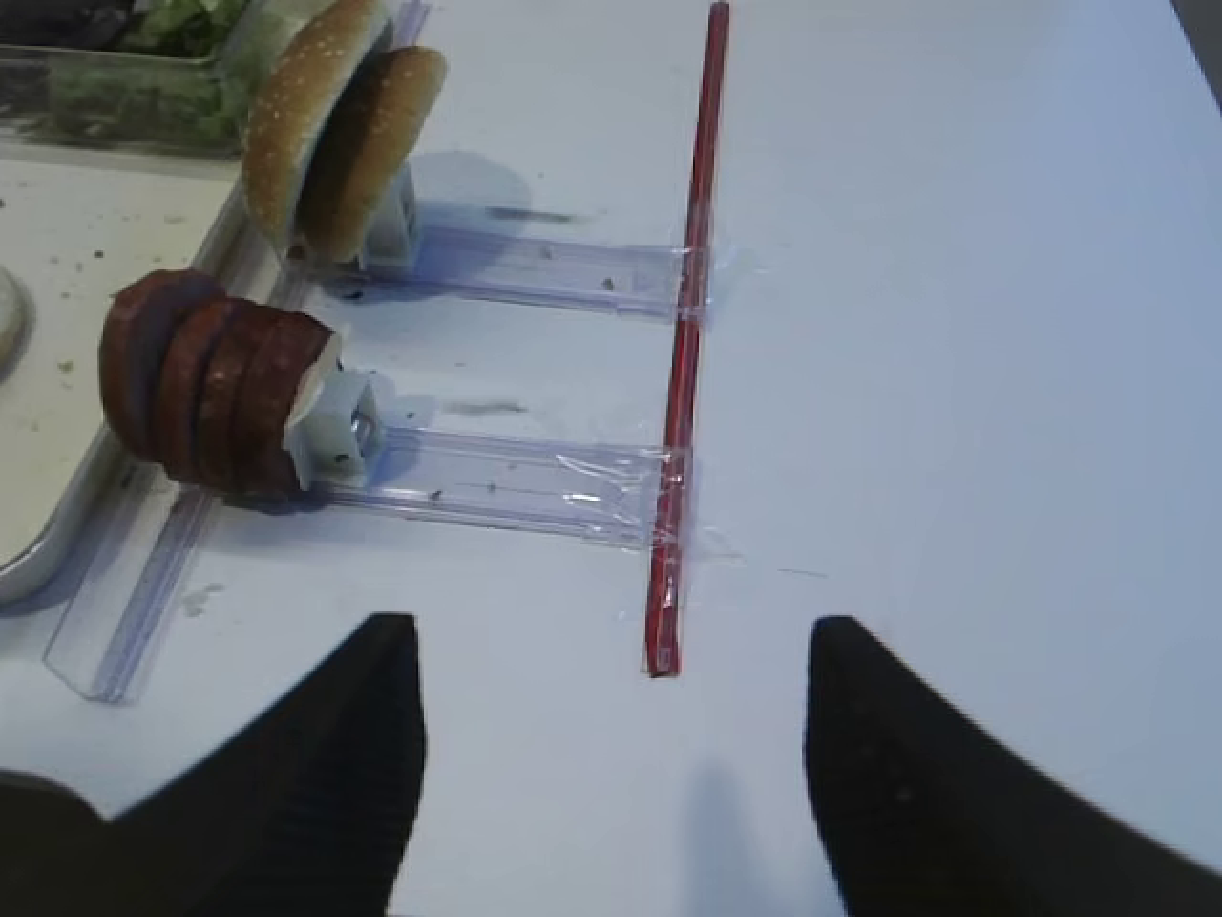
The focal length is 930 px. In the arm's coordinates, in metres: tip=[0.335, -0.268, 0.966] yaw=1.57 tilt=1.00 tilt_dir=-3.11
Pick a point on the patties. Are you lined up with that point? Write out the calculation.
Patties: at (201, 383)
Going straight down, the gripper lands at: (636, 915)
Offset right in the image ~ -0.132 m
Offset up in the image ~ 0.138 m
Image right, in the arm's axes = (cos(yaw), sin(yaw)) = (cos(1.57), sin(1.57)) = (0.001, 1.000)
Image up, in the arm's axes = (-sin(yaw), cos(yaw)) = (-1.000, 0.001)
Move = offset right * image right + offset up * image up = -0.132 * (0.001, 1.000) + 0.138 * (-1.000, 0.001) = (-0.138, -0.132) m
Goal = tip + move = (0.335, -0.268) + (-0.138, -0.132) = (0.197, -0.400) m
Length of the move = sqrt((-0.138)**2 + (-0.132)**2) = 0.191 m
Lined up (within 0.02 m)? 0.191 >= 0.02, so no
